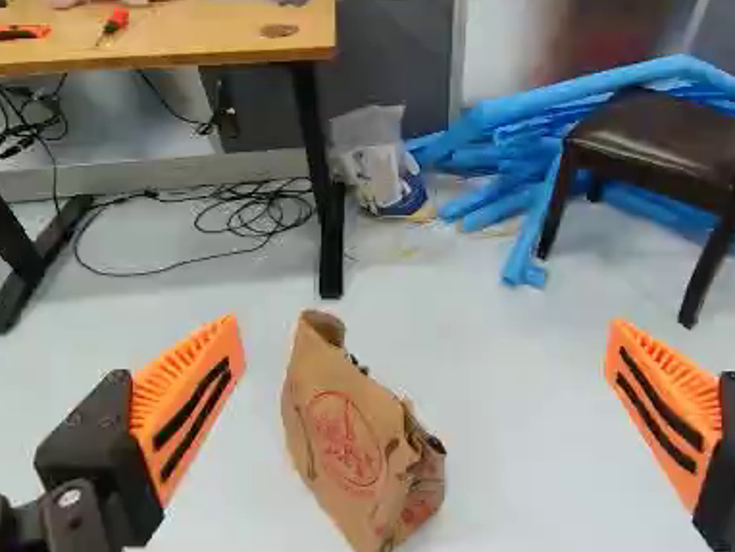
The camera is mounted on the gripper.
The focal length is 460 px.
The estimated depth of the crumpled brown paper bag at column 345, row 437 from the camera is 0.9 m.
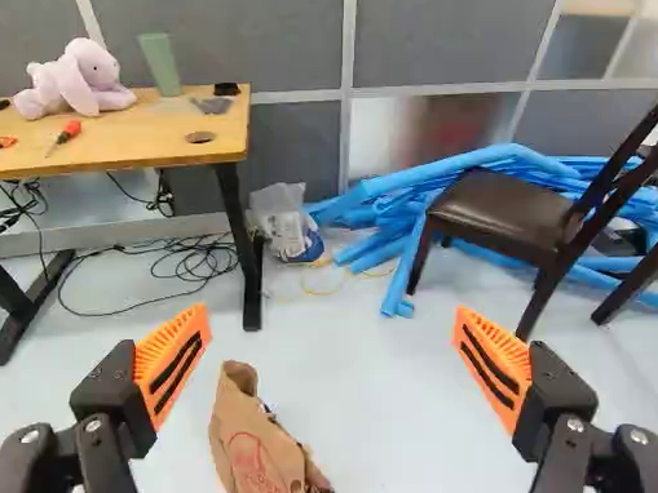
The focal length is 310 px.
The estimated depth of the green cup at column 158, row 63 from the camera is 0.9 m.
